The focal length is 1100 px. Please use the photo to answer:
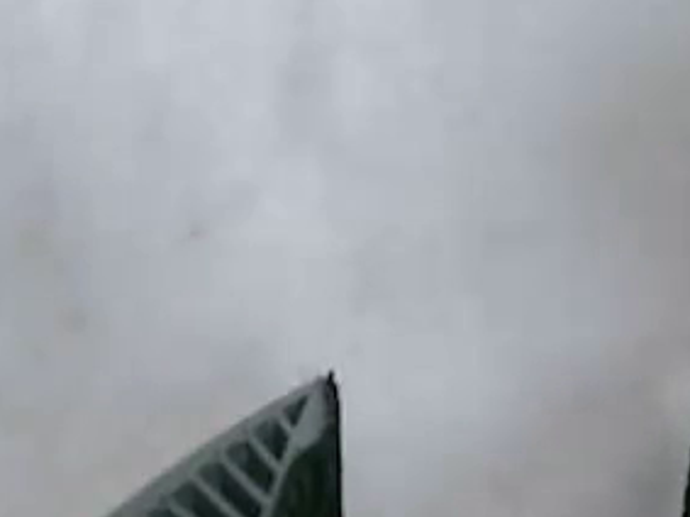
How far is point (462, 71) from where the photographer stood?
164 mm

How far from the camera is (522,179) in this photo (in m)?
0.159

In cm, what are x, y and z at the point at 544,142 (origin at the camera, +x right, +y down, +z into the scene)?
(2.9, -1.7, 15.8)

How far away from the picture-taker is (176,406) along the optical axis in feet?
0.575

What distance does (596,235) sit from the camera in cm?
15.4

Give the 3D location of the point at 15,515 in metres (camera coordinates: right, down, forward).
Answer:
(-0.054, 0.042, 0.187)

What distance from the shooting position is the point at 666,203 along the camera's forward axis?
149 millimetres

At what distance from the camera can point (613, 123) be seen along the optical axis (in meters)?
0.154

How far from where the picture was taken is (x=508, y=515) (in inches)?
5.88

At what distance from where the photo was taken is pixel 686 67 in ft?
0.493

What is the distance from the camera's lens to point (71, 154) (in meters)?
0.191
